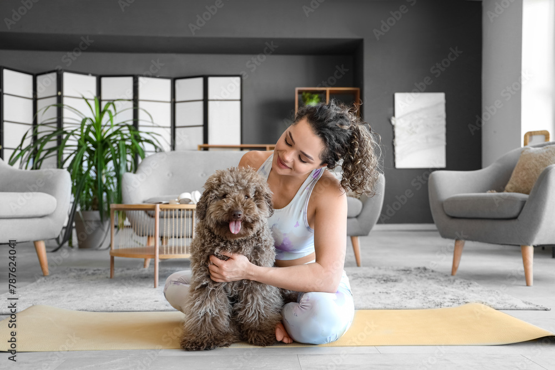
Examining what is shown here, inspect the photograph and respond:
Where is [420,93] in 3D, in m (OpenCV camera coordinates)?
(2.16, -1.38, 6.49)

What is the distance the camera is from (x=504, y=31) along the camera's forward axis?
5.80m

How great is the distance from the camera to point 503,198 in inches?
105

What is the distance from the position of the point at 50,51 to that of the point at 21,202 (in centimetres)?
550

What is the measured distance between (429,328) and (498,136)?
5.05m

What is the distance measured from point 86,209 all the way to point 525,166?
411 centimetres

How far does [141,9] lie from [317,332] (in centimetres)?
620

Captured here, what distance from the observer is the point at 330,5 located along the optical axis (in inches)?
256

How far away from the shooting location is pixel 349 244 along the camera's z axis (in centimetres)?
489

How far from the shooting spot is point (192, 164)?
14.0 ft

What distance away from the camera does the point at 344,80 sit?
7.47m

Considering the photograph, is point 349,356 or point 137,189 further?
point 137,189

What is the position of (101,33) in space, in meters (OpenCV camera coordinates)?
(-2.59, -2.23, 6.35)

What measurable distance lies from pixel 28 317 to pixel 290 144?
4.27ft

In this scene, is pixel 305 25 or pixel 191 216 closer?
pixel 191 216

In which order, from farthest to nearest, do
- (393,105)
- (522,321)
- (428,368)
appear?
(393,105), (522,321), (428,368)

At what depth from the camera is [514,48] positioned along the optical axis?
5.49 metres

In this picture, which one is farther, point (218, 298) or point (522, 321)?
point (522, 321)

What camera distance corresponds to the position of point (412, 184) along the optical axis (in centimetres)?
650

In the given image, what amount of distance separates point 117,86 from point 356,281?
5.92 m

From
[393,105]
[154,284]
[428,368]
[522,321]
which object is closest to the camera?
[428,368]

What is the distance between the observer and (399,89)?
21.4ft

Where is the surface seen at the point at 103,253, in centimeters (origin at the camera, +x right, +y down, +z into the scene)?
(-168, 66, 416)
